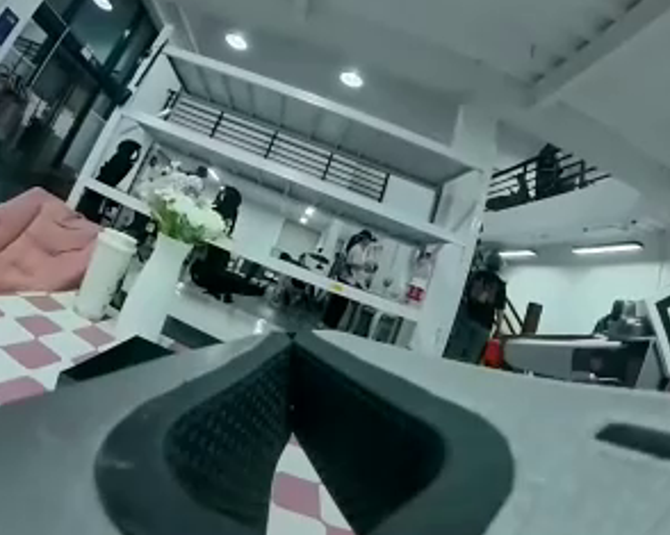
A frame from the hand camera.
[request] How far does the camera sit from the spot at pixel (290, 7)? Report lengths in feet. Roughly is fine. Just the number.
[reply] 7
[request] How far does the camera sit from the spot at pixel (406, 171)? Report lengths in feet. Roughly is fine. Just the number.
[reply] 8
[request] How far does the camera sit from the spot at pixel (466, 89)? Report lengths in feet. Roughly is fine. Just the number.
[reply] 8
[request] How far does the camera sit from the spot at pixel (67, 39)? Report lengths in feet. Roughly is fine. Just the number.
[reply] 12
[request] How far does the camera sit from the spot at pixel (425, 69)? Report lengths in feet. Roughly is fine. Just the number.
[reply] 8
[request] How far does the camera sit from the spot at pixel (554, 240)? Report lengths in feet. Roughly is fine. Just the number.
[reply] 18
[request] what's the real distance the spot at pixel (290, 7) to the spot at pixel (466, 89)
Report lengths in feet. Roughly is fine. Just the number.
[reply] 5
